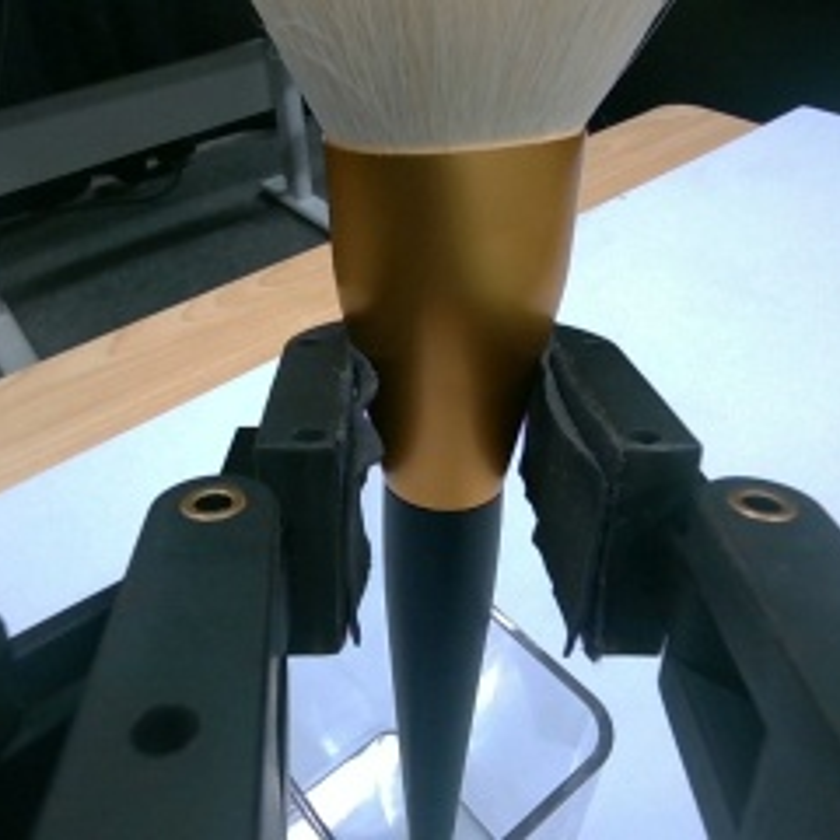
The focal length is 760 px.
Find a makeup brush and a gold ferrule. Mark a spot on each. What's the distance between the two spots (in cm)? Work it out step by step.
Makeup brush: pixel (453, 85), depth ≈ 7.8 cm
Gold ferrule: pixel (453, 218), depth ≈ 8.6 cm
Gap in the image plane ≈ 1.2 cm
Depth gap = 8.6 − 7.8 = 0.8 cm
Total distance = √(gap in the image plane² + depth gap²) = √(1.2² + 0.8²) = 1.4 cm
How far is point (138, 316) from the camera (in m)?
1.59
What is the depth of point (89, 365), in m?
0.36
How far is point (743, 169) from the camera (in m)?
0.46
